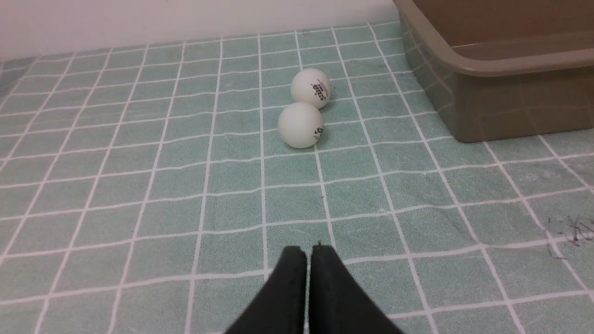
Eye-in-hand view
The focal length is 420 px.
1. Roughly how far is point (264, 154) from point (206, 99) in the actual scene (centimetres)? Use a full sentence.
The Euclidean distance from point (264, 154) to point (206, 99) measures 11.7 centimetres.
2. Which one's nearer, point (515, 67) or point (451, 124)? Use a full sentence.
Out of point (515, 67) and point (451, 124), closest to the camera is point (515, 67).
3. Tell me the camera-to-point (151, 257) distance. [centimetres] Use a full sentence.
Along the camera's viewing axis, point (151, 257) is 29.1 centimetres out.
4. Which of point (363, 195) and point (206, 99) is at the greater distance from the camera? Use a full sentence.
Seen from the camera, of point (363, 195) and point (206, 99) the further one is point (206, 99).
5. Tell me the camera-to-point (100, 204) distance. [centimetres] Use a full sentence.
From the lens, point (100, 204) is about 33.3 centimetres away.
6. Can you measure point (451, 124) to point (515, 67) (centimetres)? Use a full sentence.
The distance from point (451, 124) to point (515, 67) is 8.0 centimetres.
